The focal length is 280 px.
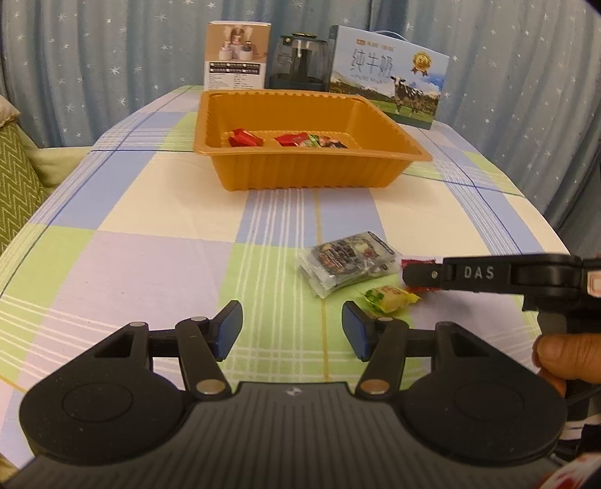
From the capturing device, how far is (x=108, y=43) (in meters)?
0.574

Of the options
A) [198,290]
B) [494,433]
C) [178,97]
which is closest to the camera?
[494,433]

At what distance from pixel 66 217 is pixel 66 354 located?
0.173 meters

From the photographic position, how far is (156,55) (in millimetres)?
653

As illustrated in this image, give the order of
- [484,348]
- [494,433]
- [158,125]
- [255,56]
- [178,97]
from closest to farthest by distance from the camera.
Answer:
[494,433], [484,348], [158,125], [255,56], [178,97]

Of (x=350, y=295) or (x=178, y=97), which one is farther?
(x=178, y=97)

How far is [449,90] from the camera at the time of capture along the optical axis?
0.702 m

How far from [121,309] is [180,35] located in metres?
0.807

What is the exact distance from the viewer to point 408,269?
210mm

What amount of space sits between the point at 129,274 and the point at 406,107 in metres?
0.647

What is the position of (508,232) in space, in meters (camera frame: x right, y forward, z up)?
(0.319, 0.328, 0.009)

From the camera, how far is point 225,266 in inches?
8.94

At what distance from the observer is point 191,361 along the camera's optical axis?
0.070 m

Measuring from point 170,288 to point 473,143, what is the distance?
103.8 centimetres

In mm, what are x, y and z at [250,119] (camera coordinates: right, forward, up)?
(-68, 411, 186)

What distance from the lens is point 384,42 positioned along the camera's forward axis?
47.7cm

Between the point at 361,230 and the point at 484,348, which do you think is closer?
the point at 484,348

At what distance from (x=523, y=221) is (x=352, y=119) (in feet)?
1.146

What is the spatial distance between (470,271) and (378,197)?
0.712 feet

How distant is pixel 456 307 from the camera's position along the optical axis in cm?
22.0

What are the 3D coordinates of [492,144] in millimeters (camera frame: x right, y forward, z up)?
(776, 848, 366)

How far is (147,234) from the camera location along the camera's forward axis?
0.241m

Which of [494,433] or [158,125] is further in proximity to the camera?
[158,125]
